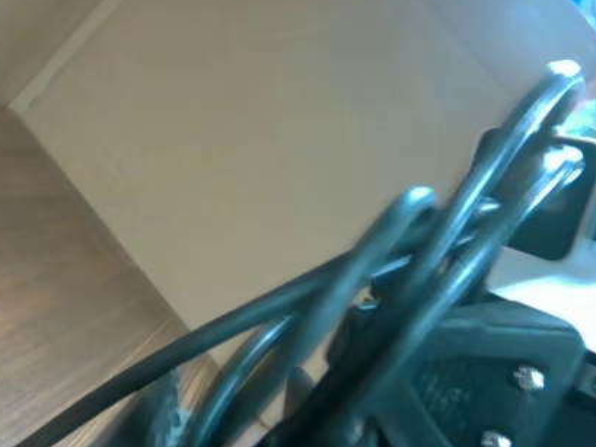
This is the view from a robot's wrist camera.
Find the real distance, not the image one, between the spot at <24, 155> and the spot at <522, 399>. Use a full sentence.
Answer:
The real-world distance between the spot at <24, 155> and the spot at <522, 399> is approximately 86.7 centimeters.
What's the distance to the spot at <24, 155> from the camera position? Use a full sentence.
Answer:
Relative to the camera, the spot at <24, 155> sits at a depth of 78.6 centimeters.
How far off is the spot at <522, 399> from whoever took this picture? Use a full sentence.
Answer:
From the viewpoint of this photo, the spot at <522, 399> is 13.8 centimeters away.
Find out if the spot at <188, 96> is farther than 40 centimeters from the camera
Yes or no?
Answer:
Yes
